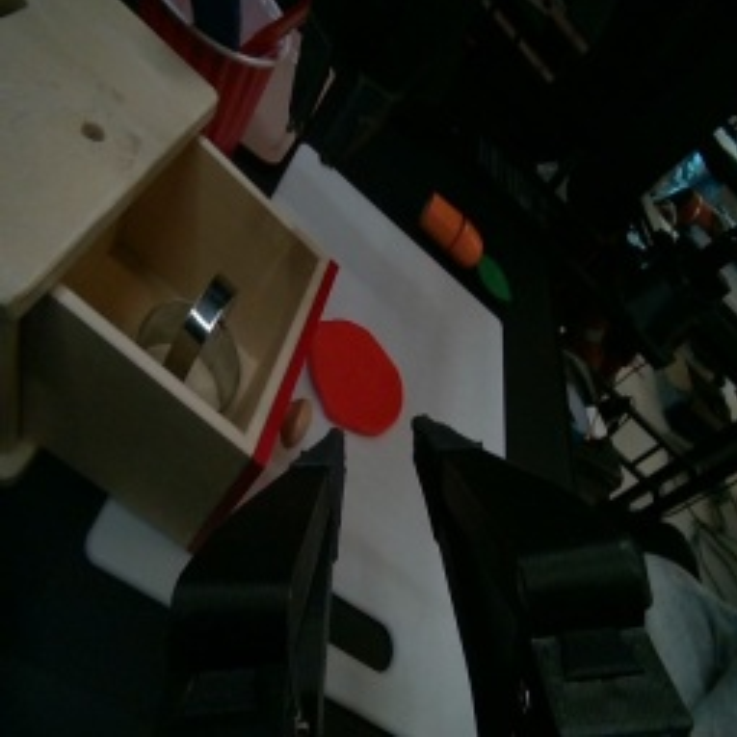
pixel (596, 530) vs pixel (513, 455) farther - Pixel (513, 455)
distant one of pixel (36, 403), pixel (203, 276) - Pixel (203, 276)
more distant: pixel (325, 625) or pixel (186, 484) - Pixel (186, 484)
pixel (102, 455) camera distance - 21.2cm
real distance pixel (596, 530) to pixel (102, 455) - 21.3cm
